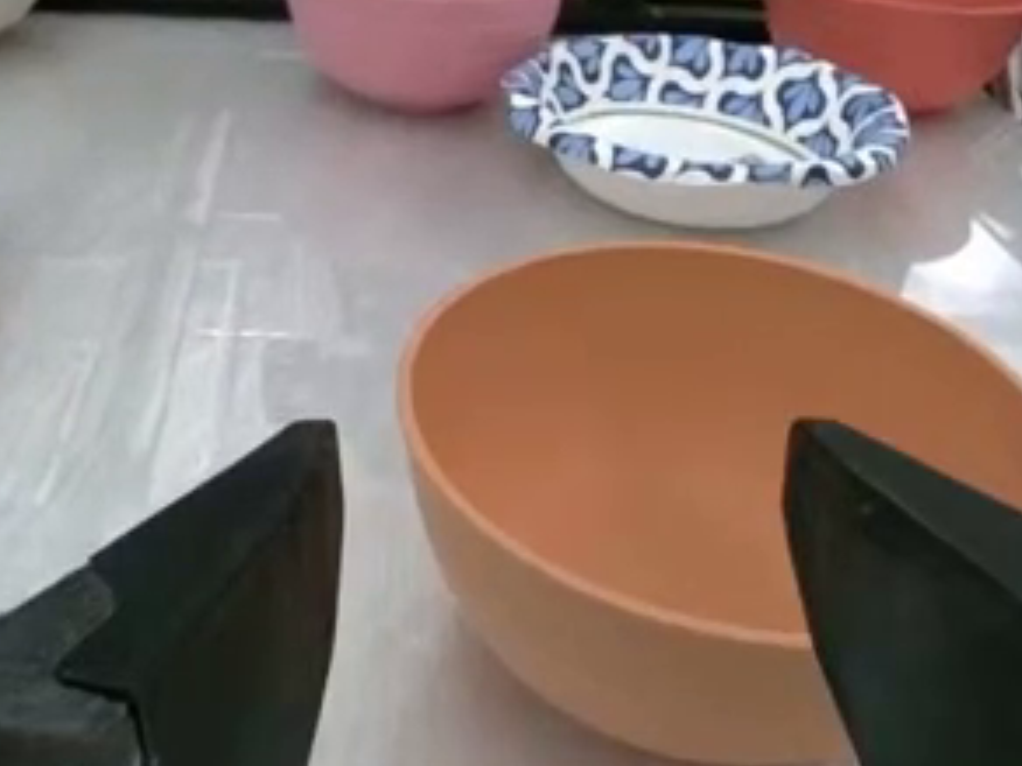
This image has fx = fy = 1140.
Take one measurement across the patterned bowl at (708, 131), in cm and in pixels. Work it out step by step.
True span ≈ 17.6 cm
Opposite edges: (509, 114), (896, 150)
Span in the image = √((896 − 509)² + (150 − 114)²) = 389 px
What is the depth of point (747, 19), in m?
0.778
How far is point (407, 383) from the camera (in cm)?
26.2
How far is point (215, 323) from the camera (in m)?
0.421
